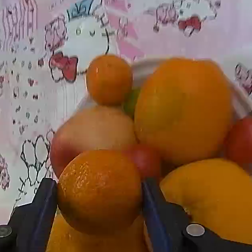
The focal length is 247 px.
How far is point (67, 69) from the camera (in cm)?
30.6
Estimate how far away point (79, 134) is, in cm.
18.1
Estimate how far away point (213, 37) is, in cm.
19.9
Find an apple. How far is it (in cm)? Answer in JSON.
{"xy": [93, 132], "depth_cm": 17.9}
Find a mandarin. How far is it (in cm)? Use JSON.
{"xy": [98, 192], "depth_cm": 10.8}
